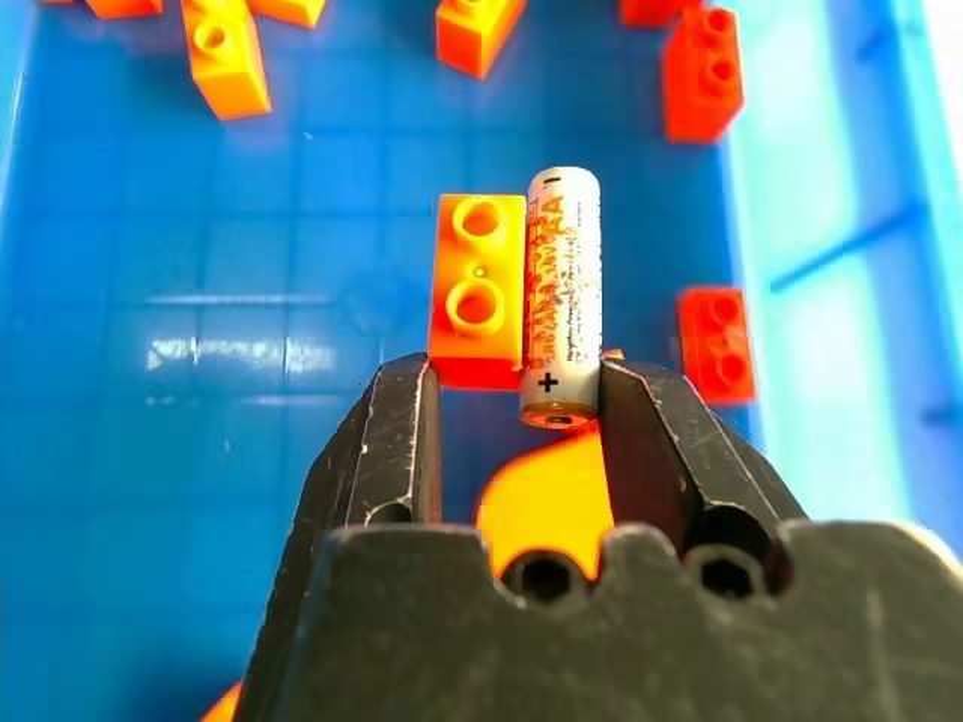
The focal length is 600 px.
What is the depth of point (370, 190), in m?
0.164
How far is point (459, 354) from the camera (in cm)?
10.0
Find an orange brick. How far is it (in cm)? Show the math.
Location: (479, 244)
Edges: (474, 389), (480, 196)
Span in pixels = sqrt((480 - 474)**2 + (389 - 196)**2) = 193 px
Physical span ~ 3.4 cm
Distance = focal length * physical span / span in pixels = 600 * 3.4 / 193 = 10.6 cm
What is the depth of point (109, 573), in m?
0.136
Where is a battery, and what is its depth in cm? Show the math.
Location: (563, 241)
Edges: (557, 427), (569, 167)
Span in pixels = sqrt((569 - 557)**2 + (427 - 167)**2) = 260 px
Physical span ~ 5.1 cm
Distance = focal length * physical span / span in pixels = 600 * 5.1 / 260 = 11.8 cm
